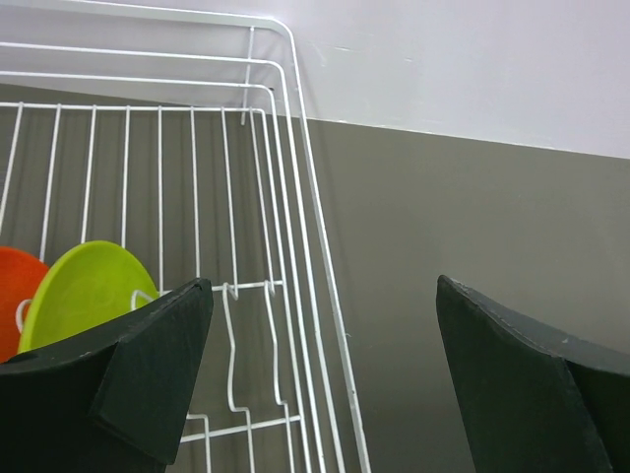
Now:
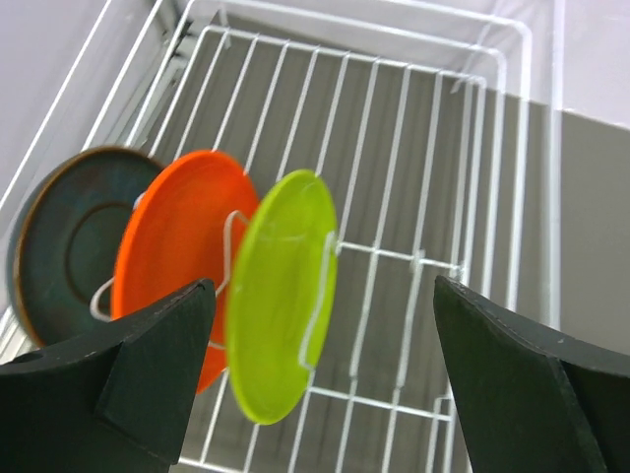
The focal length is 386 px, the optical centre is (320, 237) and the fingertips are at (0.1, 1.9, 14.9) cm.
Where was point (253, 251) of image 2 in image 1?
[34, 335]
